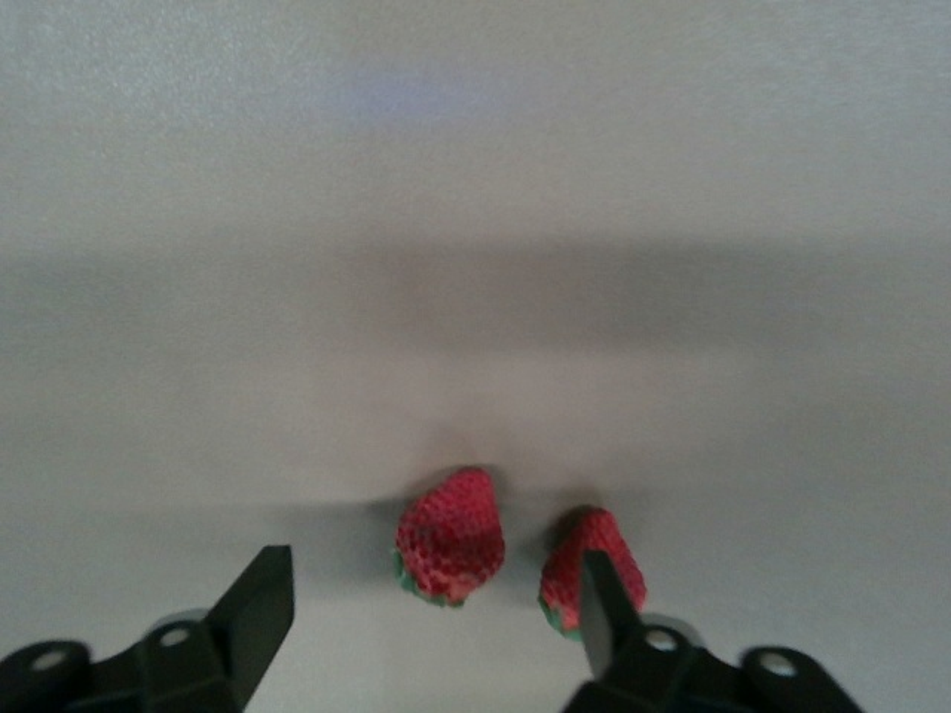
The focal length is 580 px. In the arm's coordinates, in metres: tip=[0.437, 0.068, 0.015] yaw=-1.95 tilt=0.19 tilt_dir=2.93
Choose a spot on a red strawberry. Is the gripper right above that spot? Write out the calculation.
Red strawberry: at (450, 545)
Where the gripper would land: (441, 564)
Gap right in the picture ~ 0.003 m
Gap up in the picture ~ 0.004 m
Picture right, in the arm's axes = (cos(yaw), sin(yaw)) = (cos(-1.95), sin(-1.95)) = (-0.370, -0.929)
Picture up, in the arm's axes = (-sin(yaw), cos(yaw)) = (0.929, -0.370)
Move = gap right * picture right + gap up * picture up = 0.003 * (-0.370, -0.929) + 0.004 * (0.929, -0.370) = (0.003, -0.004) m
Goal = tip + move = (0.437, 0.068) + (0.003, -0.004) = (0.440, 0.064) m
Distance to move = sqrt(0.003**2 + (-0.004)**2) = 0.005 m
Lined up (within 0.02 m)? 0.005 < 0.02, so yes
